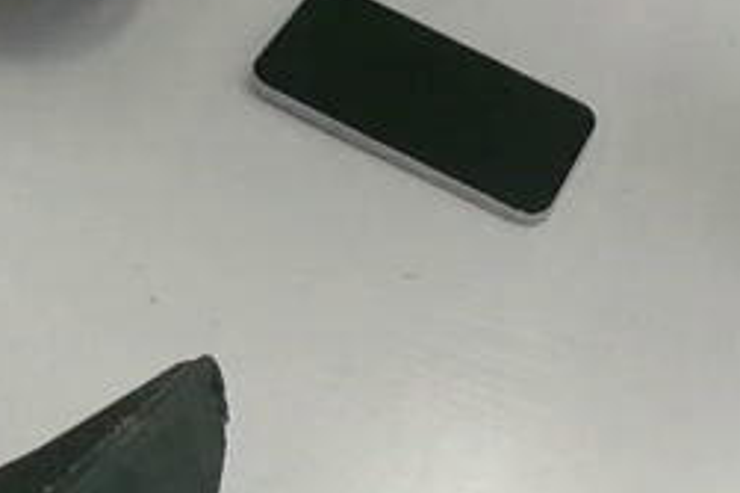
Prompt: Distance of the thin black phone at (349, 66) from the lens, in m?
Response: 0.514 m, roughly.

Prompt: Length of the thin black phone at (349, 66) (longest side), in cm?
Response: It measures roughly 14.2 cm.

